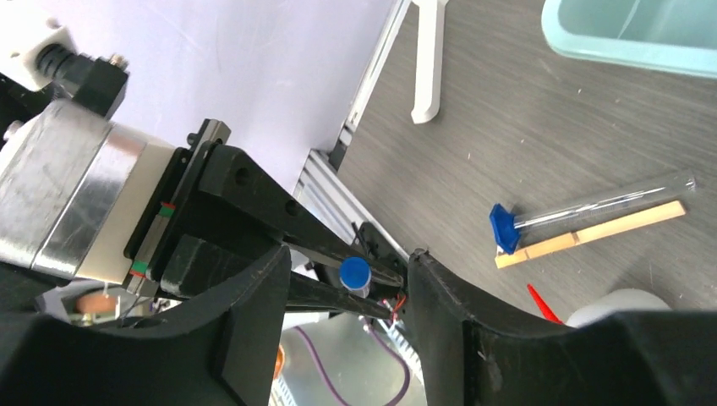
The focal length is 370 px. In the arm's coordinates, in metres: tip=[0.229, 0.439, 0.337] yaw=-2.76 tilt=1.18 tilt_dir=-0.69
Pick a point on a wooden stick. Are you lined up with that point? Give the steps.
Wooden stick: at (668, 211)
Going straight down, the gripper lands at: (592, 240)
Error right in the image ≈ 0.060 m
Error up in the image ≈ 0.026 m
Image right, in the arm's axes = (cos(yaw), sin(yaw)) = (cos(-2.76), sin(-2.76)) = (-0.928, -0.372)
Image up, in the arm's axes = (-sin(yaw), cos(yaw)) = (0.372, -0.928)
Move = error right × image right + error up × image up = 0.060 × (-0.928, -0.372) + 0.026 × (0.372, -0.928) = (-0.046, -0.046) m
New position = tip + move = (0.229, 0.439) + (-0.046, -0.046) = (0.183, 0.393) m
Length of the move = √((-0.046)² + (-0.046)²) = 0.065 m
Lined up (within 0.02 m)? 0.065 ≥ 0.02, so no
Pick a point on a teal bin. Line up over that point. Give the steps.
Teal bin: at (650, 34)
Going straight down, the gripper lands at: (592, 240)
Error right in the image ≈ 0.056 m
Error up in the image ≈ 0.182 m
Image right, in the arm's axes = (cos(yaw), sin(yaw)) = (cos(-2.76), sin(-2.76)) = (-0.928, -0.372)
Image up, in the arm's axes = (-sin(yaw), cos(yaw)) = (0.372, -0.928)
Move = error right × image right + error up × image up = 0.056 × (-0.928, -0.372) + 0.182 × (0.372, -0.928) = (0.016, -0.190) m
New position = tip + move = (0.229, 0.439) + (0.016, -0.190) = (0.245, 0.249) m
Length of the move = √(0.016² + (-0.190)²) = 0.191 m
Already lined up (within 0.02 m)? 0.191 ≥ 0.02, so no
